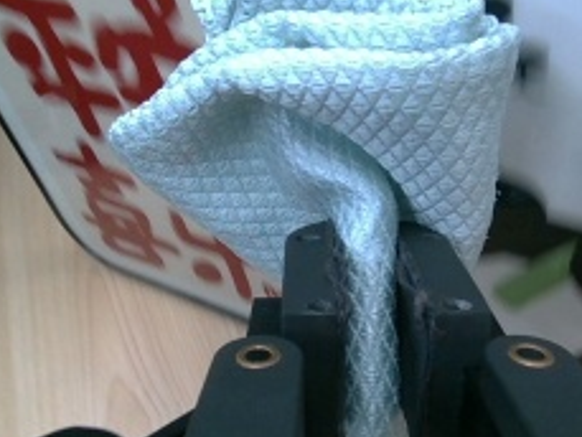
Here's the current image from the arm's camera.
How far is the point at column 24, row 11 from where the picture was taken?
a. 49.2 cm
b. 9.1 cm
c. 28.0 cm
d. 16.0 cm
d. 16.0 cm
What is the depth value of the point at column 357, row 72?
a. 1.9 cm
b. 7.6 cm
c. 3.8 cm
b. 7.6 cm
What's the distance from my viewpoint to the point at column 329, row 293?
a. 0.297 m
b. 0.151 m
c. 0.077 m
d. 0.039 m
c. 0.077 m
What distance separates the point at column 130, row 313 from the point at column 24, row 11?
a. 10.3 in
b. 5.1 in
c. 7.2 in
b. 5.1 in
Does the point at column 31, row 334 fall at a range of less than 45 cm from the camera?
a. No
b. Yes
b. Yes
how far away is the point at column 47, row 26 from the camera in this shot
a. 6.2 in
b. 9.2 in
a. 6.2 in
